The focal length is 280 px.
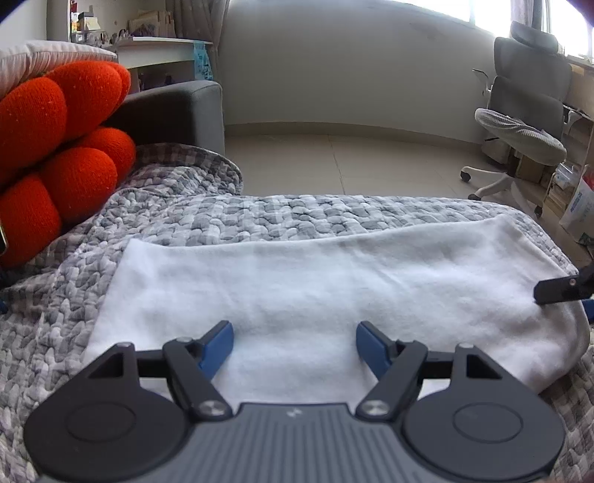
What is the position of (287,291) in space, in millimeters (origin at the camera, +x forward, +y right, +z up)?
(181, -4, -19)

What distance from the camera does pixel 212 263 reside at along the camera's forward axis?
0.195 metres

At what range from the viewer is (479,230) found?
0.226 metres

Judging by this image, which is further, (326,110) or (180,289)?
(326,110)

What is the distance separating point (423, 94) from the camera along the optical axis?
5.027ft

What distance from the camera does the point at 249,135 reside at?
1.817 m

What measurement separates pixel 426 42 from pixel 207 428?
2.153 meters

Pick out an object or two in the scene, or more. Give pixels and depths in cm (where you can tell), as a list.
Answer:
- grey quilted bed cover (260,216): 28.4 cm
- white garment (315,282): 18.8 cm
- grey office chair (526,115)
- orange-red knot cushion (52,145)
- grey armrest (178,107): 40.7 cm

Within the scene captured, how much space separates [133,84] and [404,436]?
163.5cm

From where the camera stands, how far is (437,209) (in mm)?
303

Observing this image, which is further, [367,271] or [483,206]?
[483,206]

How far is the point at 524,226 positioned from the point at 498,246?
14.0cm

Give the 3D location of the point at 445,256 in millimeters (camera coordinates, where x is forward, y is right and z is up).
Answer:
(206, 126, 5)

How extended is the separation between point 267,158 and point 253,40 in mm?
871

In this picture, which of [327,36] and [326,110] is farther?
[326,110]

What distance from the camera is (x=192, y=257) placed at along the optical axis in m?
0.197

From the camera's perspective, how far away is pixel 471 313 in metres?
0.158

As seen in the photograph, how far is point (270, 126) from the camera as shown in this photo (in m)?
1.772
